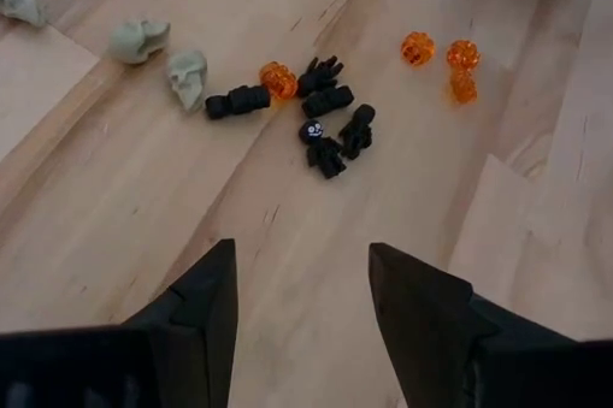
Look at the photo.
the pale skull near column 186, row 65 actual length: 3cm
the pale skull near column 186, row 65 grip opening: 2cm
distance from camera to the pale skull near column 186, row 65: 20cm
